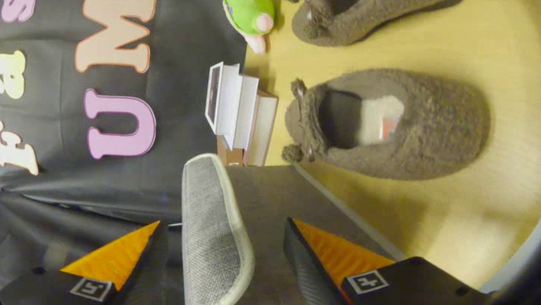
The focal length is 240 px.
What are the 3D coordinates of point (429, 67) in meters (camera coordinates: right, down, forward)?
(0.144, -0.077, 0.168)

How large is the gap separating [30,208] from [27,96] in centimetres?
64.2

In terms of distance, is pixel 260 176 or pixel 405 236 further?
pixel 260 176

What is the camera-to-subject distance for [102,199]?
0.959 metres

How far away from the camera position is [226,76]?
1.597ft

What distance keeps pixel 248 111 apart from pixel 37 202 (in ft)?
3.948

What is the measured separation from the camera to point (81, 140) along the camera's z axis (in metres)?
0.814

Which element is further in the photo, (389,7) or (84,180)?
(84,180)

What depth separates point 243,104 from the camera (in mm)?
482

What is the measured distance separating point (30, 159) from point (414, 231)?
1402mm

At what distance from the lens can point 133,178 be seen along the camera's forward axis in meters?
0.961

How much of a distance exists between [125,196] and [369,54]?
3.752 feet

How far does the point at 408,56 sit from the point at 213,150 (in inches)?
35.45

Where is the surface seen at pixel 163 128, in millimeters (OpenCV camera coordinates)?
(-425, -103, 901)

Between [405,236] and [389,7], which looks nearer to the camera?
[389,7]

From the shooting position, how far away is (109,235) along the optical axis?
856mm

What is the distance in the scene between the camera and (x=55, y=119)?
0.732 meters

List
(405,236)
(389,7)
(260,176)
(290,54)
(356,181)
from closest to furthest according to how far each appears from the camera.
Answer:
(389,7), (405,236), (356,181), (260,176), (290,54)

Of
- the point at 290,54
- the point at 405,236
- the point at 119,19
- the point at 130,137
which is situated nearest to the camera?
the point at 405,236

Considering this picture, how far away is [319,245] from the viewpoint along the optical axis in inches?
4.77

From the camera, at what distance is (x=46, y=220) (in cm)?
74.0

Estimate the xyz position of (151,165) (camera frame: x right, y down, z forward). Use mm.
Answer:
(-502, 73, 958)

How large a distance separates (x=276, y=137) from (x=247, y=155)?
87 millimetres
